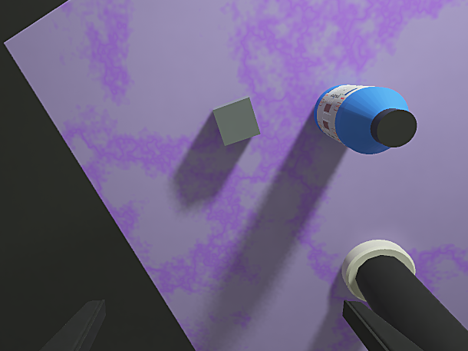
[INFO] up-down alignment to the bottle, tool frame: up: 6.4 cm
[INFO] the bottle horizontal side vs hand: right
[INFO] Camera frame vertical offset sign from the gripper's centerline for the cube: up
